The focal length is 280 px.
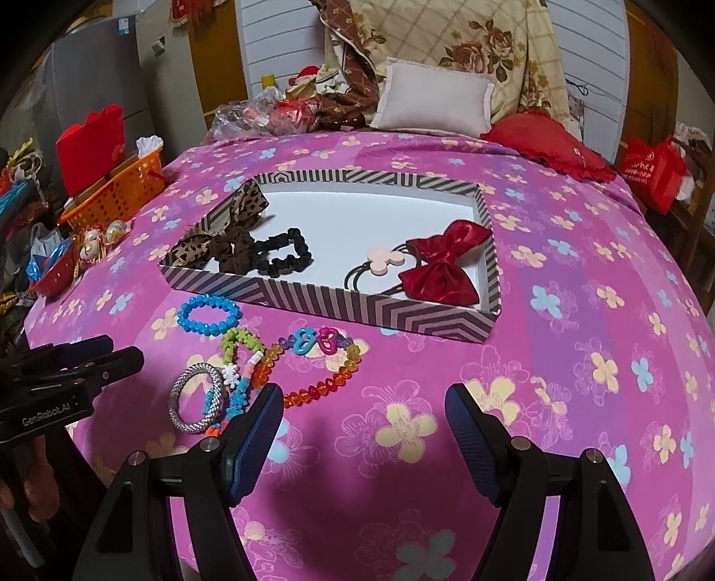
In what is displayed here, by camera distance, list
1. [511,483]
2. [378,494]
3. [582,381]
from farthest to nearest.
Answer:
[582,381], [378,494], [511,483]

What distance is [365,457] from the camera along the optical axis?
15.3 cm

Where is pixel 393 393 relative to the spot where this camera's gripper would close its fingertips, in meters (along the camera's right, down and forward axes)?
(0.021, 0.015, 0.052)

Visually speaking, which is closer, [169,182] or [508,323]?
[508,323]

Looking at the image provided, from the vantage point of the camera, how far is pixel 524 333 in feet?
0.666

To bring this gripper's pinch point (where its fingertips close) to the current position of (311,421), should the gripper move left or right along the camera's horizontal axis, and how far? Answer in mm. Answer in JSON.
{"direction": "left", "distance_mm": 33}

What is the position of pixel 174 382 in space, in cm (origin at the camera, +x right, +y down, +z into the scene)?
(-15.8, 5.5, 19.1)

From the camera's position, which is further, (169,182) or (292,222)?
(169,182)

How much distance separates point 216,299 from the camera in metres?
0.241

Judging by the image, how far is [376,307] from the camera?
0.642ft

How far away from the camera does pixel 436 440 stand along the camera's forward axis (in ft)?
0.514

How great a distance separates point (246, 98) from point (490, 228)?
1.433 metres

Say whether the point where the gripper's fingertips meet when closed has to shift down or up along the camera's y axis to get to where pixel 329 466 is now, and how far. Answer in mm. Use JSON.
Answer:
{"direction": "down", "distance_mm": 55}

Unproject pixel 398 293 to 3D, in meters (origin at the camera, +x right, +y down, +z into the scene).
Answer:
(0.033, -0.021, 0.236)

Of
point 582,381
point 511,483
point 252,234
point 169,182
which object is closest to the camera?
point 511,483

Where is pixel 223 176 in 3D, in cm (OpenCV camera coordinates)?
(-30.7, -31.6, 50.6)

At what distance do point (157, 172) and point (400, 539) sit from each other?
0.828 metres

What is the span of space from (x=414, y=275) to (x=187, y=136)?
179.4 centimetres

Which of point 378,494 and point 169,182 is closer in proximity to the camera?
point 378,494

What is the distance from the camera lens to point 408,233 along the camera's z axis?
294mm

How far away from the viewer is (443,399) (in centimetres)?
17.5

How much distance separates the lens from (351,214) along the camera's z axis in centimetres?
32.6

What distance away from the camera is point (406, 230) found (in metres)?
0.298

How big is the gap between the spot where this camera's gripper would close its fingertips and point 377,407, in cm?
5.2

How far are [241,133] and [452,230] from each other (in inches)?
35.80

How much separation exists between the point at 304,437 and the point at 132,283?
337mm

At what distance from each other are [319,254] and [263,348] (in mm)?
120
